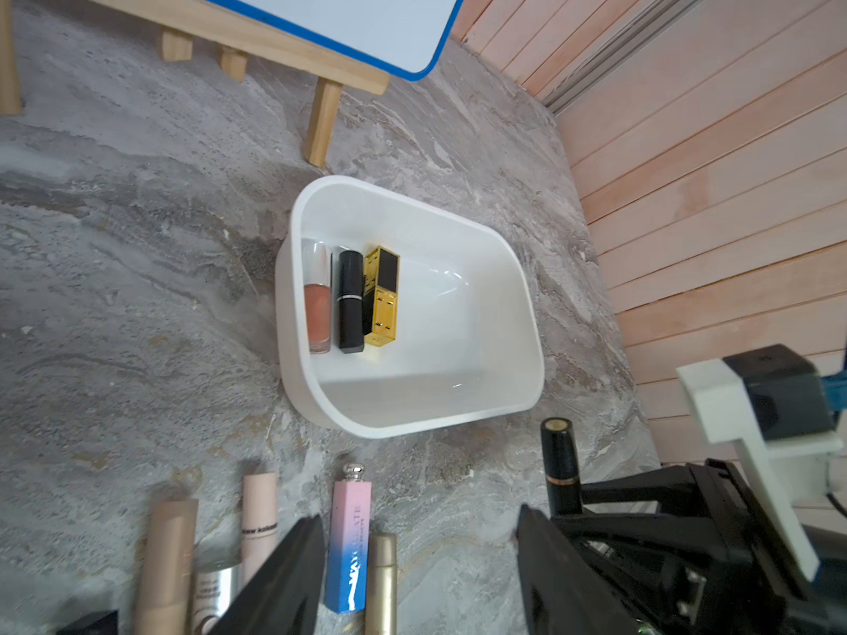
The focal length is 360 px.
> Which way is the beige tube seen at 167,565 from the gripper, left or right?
left
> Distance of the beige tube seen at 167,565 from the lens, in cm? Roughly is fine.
18 centimetres
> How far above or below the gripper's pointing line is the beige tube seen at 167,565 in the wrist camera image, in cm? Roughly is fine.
down 9 centimetres
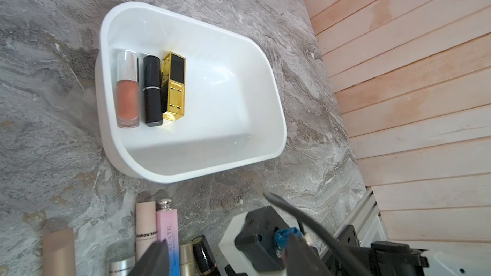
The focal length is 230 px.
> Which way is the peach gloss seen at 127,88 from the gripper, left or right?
left
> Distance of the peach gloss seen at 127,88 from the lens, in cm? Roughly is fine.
24 centimetres
